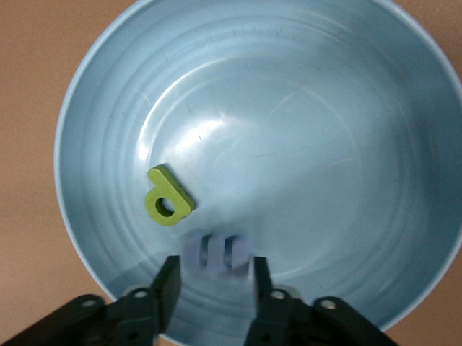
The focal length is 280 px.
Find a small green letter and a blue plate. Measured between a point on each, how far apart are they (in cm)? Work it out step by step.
Small green letter: pixel (167, 189), depth ≈ 15.3 cm
Blue plate: pixel (304, 118), depth ≈ 14.3 cm
Gap across the image ≈ 8.1 cm
Depth gap = 15.3 − 14.3 = 1.0 cm
Distance = √(gap across the image² + depth gap²) = √(8.1² + 1.0²) = 8.2 cm
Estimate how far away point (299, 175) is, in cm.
15.0
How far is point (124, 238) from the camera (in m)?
0.166
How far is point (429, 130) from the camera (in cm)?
12.7
